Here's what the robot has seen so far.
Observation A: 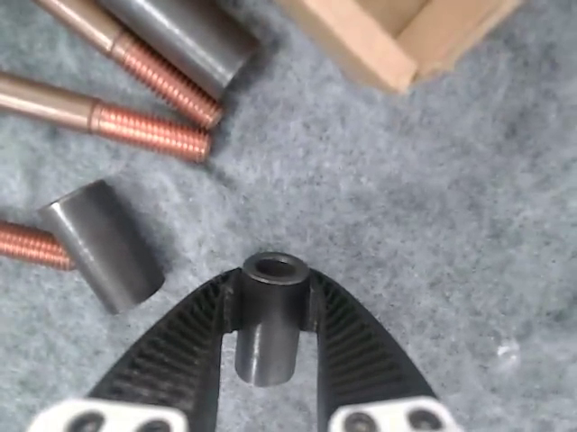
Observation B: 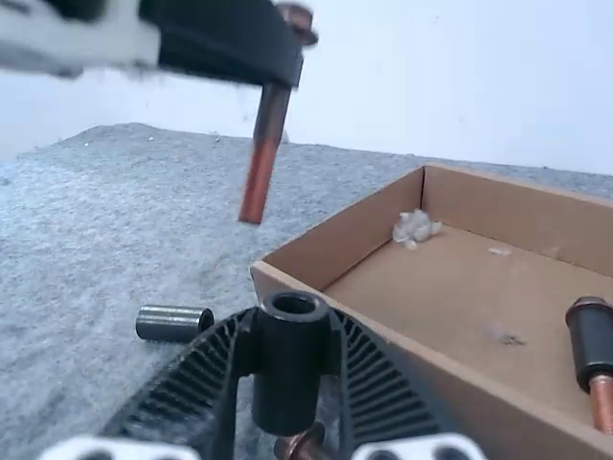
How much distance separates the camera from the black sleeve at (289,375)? 113 millimeters
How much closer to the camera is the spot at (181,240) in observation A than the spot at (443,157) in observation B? 267 millimeters
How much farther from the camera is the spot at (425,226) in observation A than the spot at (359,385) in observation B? 38 millimeters
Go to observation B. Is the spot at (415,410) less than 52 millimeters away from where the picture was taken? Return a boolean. False
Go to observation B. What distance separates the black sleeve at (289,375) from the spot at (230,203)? 243 millimeters
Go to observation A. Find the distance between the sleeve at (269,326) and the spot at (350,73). 71 millimeters
